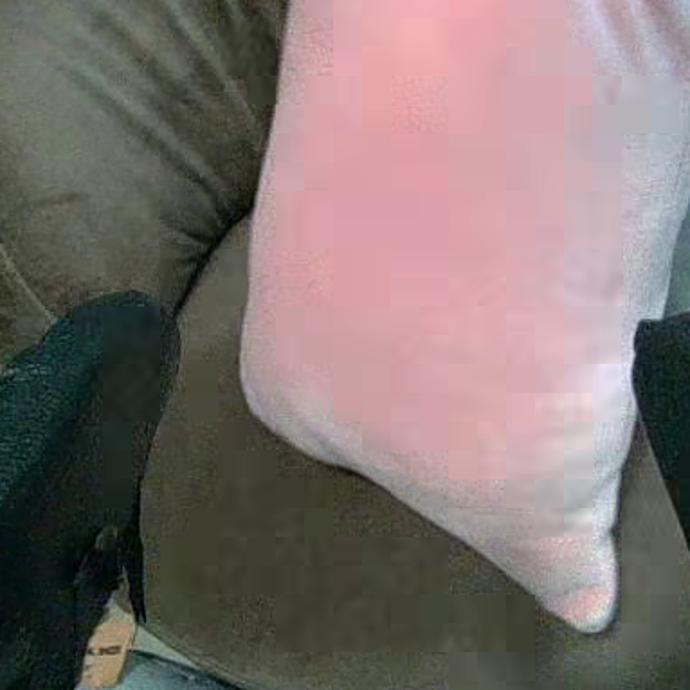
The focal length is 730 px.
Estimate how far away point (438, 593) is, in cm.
44.0
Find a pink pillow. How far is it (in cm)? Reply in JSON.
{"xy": [478, 206], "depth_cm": 34.2}
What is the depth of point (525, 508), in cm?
37.9
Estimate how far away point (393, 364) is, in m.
0.37
